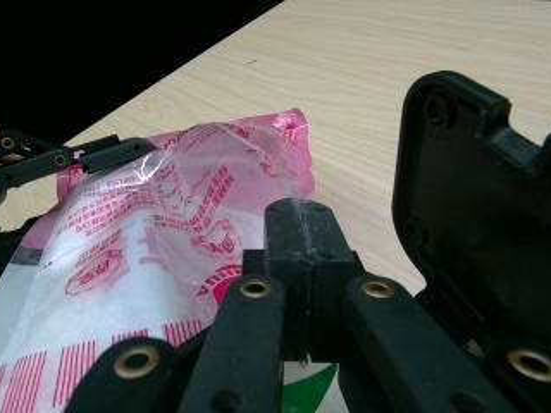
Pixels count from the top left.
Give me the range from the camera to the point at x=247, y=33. Maybe 22.2 in.
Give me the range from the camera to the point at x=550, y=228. Maybe 3.2 in.
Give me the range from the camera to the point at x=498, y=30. Maybe 15.6 in.
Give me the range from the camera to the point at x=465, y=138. Maybe 3.8 in.
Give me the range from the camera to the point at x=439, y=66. Maybe 14.9 in.
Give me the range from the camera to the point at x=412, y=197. Maybe 5.2 in.
